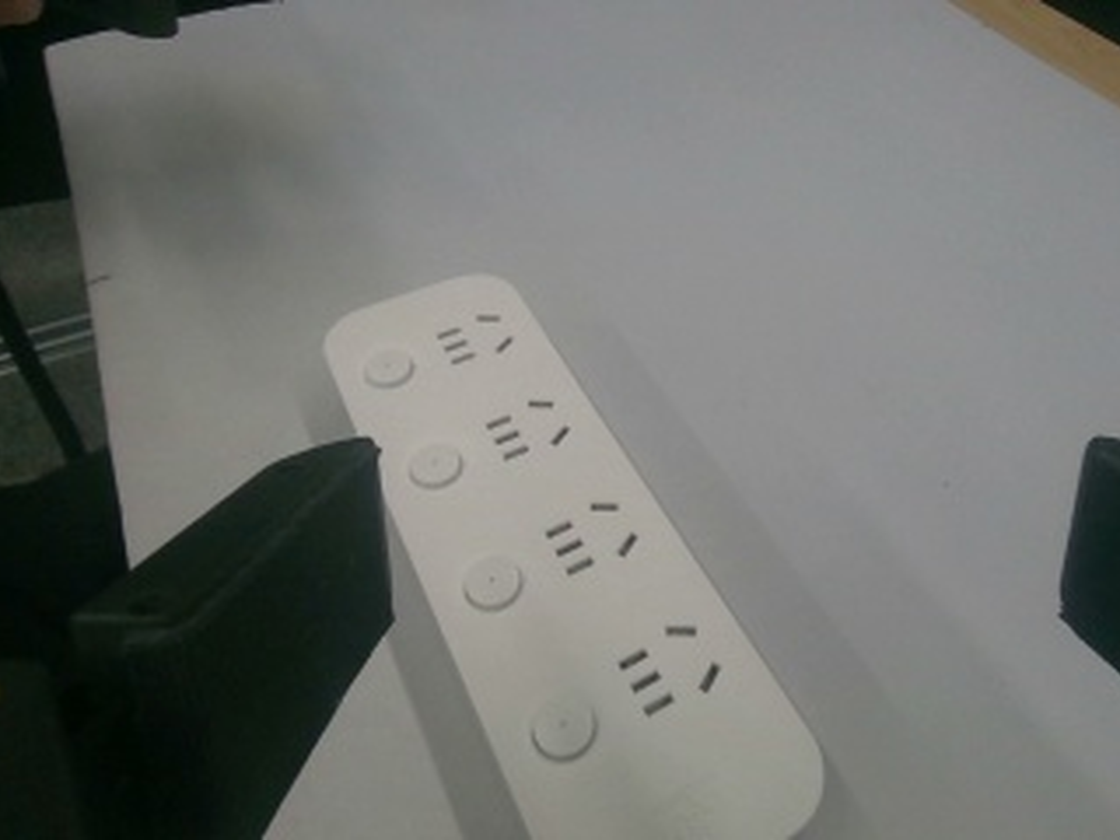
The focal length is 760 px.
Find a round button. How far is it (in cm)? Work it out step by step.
Location: (565, 726)
Endpoints: (565, 698), (565, 761)
Size in the image = 761 − 698 = 63 px
Actual size ≈ 1.4 cm
Depth = focal length × actual size / size in the image = 760 × 1.4 / 63 = 16.9 cm
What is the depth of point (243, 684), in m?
0.064
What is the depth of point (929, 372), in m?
0.298
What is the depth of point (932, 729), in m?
0.215
